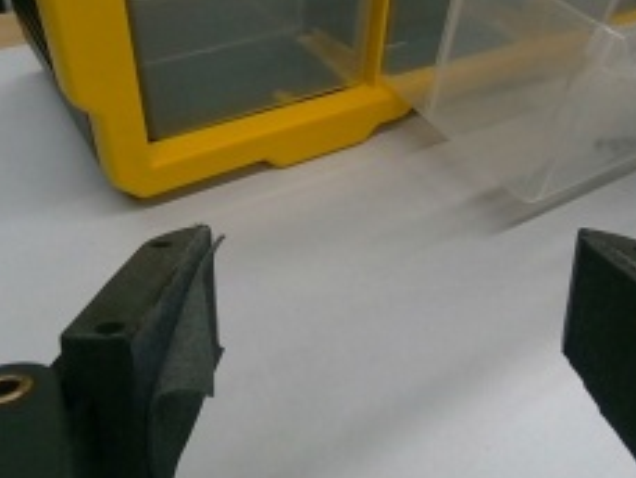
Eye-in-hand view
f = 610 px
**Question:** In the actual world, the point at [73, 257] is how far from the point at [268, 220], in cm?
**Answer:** 8.1 cm

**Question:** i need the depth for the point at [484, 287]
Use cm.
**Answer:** 24.4 cm

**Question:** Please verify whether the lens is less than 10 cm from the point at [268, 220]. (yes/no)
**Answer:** no

